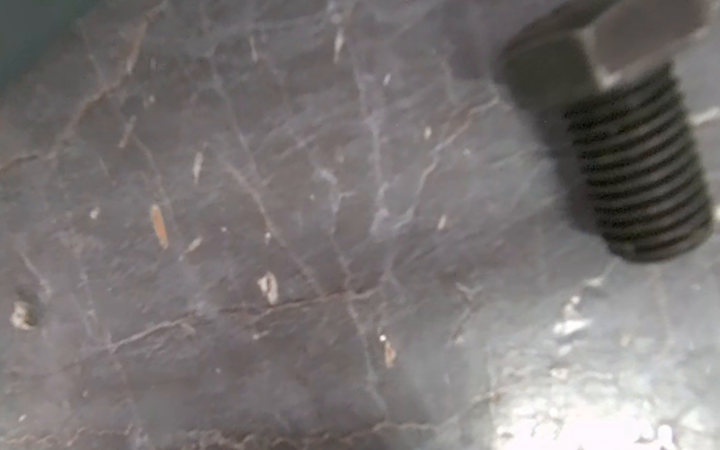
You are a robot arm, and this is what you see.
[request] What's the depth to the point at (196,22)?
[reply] 0.087 m.
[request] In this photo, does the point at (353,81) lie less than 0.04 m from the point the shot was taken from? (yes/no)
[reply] No.
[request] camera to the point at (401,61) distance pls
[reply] 0.089 m.
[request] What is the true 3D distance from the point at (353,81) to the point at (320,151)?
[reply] 0.011 m.
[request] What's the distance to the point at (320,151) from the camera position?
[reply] 0.090 m.
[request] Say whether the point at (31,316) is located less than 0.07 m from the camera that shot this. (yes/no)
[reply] No.
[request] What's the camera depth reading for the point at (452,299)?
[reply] 0.092 m.
